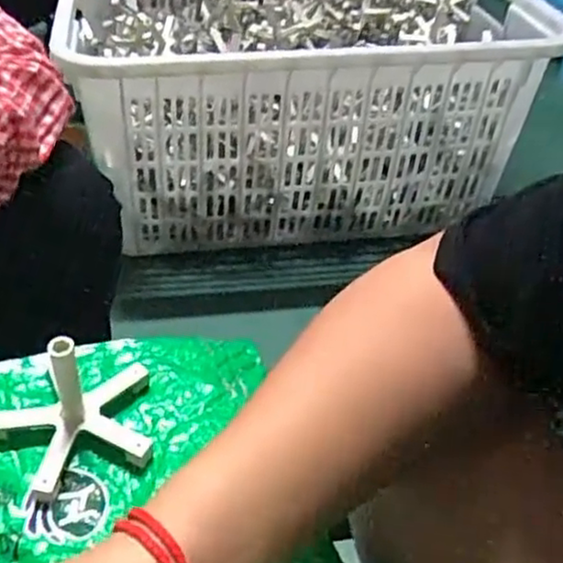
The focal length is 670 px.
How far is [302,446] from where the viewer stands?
12.67 inches

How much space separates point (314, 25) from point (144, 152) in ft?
1.288

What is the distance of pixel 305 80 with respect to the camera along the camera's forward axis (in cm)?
94.1

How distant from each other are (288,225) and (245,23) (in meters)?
0.366

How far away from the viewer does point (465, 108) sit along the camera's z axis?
103.7 cm

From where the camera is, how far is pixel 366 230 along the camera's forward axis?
1187 millimetres

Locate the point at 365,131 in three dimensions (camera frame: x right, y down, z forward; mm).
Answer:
(130, -236, 1047)

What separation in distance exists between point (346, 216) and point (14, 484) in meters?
0.840

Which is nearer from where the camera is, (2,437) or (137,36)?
(2,437)

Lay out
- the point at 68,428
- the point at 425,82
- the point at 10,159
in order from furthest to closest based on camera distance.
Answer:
1. the point at 425,82
2. the point at 10,159
3. the point at 68,428

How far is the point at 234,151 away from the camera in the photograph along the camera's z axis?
103.7 cm

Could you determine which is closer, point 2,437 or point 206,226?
point 2,437

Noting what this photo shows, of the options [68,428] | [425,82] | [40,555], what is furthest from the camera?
[425,82]

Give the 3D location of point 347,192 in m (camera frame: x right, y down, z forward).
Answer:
(0.108, -0.152, 1.129)

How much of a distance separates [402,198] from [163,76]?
1.547ft

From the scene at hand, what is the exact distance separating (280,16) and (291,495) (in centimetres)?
101.4

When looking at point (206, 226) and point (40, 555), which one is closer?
point (40, 555)

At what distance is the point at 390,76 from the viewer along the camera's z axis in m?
0.952

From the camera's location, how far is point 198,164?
3.431 ft

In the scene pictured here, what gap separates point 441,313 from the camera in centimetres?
35.6

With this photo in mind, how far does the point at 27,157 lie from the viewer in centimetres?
49.5

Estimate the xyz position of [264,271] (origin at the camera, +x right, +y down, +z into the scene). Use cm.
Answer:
(-3.0, -1.8, 114.6)

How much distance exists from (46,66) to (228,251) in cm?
66.1
